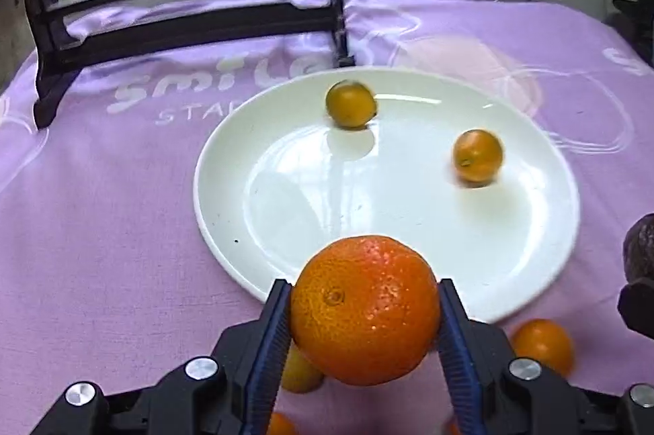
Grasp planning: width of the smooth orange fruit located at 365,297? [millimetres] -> 39 mm
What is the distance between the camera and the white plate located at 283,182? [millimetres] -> 289 mm
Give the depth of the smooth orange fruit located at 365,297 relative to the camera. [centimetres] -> 10.1 cm
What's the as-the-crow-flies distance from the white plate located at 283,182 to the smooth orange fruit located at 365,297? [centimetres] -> 19.8 cm
